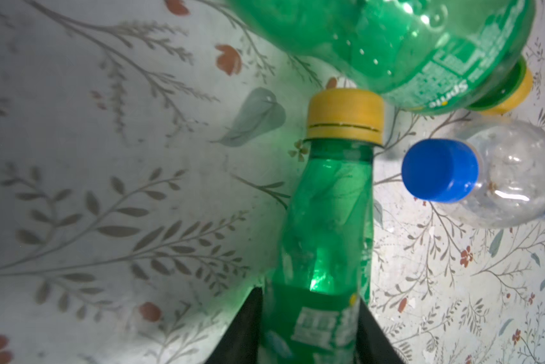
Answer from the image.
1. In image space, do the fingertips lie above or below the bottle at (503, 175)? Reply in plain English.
In the picture, the fingertips are below the bottle at (503, 175).
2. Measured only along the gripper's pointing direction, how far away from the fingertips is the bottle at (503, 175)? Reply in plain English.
Looks like 36mm.
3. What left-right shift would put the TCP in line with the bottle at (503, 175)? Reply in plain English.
Roughly 104mm right for the bottle at (503, 175).
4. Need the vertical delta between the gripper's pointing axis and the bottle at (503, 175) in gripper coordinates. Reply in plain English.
Shift 39mm up to line up.
